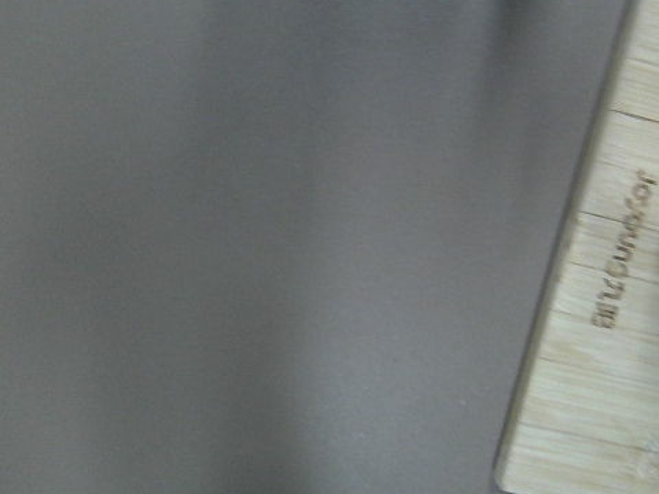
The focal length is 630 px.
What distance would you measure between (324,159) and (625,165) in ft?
0.433

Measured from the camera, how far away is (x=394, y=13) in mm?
283

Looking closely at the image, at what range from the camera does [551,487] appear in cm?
28.1

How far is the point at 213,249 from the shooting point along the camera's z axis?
0.969ft

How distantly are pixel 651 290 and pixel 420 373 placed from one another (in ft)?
0.361

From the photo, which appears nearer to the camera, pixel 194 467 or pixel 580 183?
pixel 580 183

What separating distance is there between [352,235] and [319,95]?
0.212 ft

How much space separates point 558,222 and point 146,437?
217 millimetres

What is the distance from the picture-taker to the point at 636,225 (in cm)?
27.0

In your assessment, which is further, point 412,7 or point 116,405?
point 116,405

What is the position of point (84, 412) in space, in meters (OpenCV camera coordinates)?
(-0.114, 0.078, 0.304)

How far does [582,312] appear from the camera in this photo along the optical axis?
27.4 cm

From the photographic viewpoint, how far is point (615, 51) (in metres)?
0.280

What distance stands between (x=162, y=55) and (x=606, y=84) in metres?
0.198

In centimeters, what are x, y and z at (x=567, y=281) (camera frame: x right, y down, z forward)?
(10.5, 1.5, 27.3)

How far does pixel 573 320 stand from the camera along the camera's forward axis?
0.900ft

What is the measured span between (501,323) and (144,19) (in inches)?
8.30

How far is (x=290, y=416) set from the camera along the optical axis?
11.81 inches

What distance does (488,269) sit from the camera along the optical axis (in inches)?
11.43

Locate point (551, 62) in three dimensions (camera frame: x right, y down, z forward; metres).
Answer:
(0.100, -0.083, 0.282)
